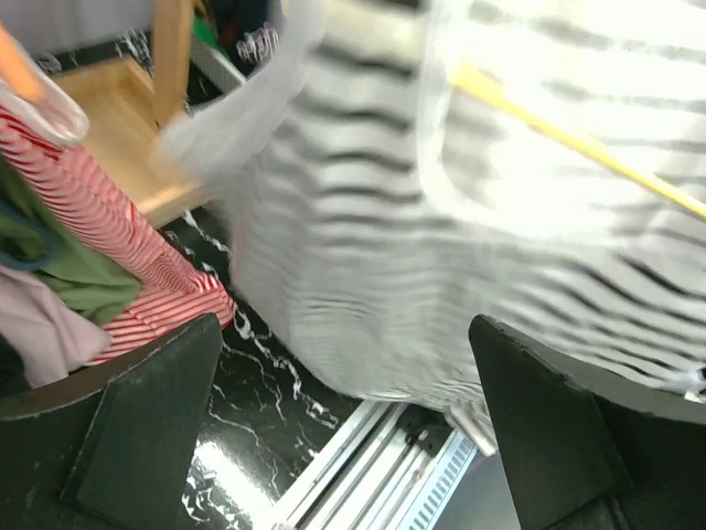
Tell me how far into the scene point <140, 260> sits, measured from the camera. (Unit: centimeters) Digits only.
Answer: 41.6
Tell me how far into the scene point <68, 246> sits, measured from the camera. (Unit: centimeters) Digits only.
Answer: 37.9
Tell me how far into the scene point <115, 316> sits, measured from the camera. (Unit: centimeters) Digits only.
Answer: 49.3
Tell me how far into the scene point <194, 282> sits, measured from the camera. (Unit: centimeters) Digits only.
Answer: 52.8
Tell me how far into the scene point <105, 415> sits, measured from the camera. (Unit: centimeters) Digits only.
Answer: 7.8
